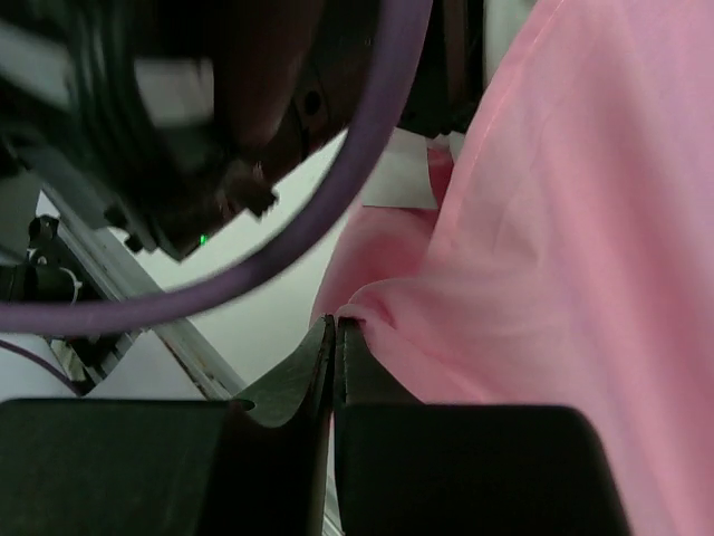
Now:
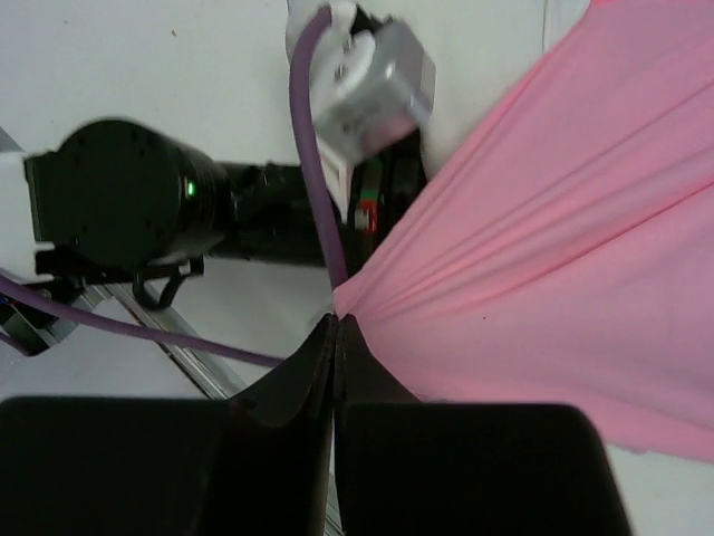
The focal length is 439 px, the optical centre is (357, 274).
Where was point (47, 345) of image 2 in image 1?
[94, 383]
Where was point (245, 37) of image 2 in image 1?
hidden
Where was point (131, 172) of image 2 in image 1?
moved
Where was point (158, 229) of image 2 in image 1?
moved
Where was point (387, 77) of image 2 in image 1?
out of view
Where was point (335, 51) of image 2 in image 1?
out of view
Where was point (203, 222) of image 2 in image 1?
moved
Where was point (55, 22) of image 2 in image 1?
hidden
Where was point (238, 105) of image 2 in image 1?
hidden
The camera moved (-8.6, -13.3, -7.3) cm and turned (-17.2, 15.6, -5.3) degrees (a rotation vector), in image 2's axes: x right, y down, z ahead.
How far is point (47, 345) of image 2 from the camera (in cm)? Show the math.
In image 1: (94, 383)
Lens distortion: small
With the camera's turn undone = (94, 383) rotated by (17.2, -15.6, 5.3) degrees = (-101, 222)
Shift in x = -101 - 47 = -148 px
Pixels from centre = -101 - 357 = -458 px
Depth = (focal length · move right - pixels from centre · move ahead) / shift = (439 · (-8.6) - (-458) · (-7.3)) / (-148) = (-3775.4 - 3343.4) / (-148) = -7118.8 / (-148) = 48.1 cm
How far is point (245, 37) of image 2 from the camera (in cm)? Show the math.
In image 1: hidden, so can't triangulate
Depth ≈ 44.2 cm
